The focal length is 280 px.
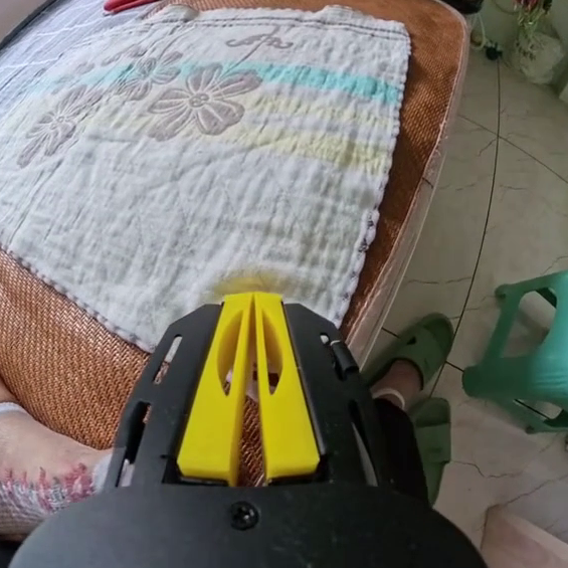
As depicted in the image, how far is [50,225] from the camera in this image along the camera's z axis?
234mm

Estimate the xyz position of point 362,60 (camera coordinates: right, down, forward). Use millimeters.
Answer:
(101, -279, 285)

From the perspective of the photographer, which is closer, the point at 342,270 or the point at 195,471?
the point at 195,471

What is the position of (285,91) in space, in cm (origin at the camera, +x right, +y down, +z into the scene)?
(0.4, -20.6, 26.5)

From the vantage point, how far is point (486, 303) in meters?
0.700

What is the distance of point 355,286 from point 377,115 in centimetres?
18.4

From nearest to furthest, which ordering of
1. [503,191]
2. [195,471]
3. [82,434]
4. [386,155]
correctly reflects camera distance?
1. [195,471]
2. [82,434]
3. [386,155]
4. [503,191]

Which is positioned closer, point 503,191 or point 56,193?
point 56,193

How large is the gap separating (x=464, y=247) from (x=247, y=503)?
2.993ft

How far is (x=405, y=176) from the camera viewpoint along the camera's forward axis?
0.232 m

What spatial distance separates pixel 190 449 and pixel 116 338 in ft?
0.553

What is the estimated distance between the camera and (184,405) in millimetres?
68

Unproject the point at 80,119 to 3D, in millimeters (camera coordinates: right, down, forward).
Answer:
(-292, -249, 309)

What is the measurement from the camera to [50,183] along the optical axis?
262 millimetres

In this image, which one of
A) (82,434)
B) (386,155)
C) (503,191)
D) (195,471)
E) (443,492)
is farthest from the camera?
(503,191)

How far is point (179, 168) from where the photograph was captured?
23.5 centimetres

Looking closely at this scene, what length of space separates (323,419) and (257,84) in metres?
0.332

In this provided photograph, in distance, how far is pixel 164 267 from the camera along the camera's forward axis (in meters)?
0.201

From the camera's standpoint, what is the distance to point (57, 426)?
0.551ft

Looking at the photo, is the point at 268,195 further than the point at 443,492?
No

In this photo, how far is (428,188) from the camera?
0.778 feet

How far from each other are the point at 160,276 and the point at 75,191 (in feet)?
0.551

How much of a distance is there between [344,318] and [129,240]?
0.596 feet
